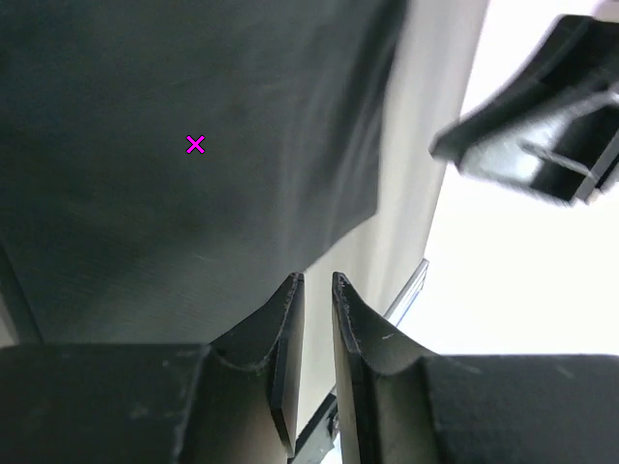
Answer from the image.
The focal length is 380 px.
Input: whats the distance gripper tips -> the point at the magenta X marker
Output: Close to 7.1 cm.
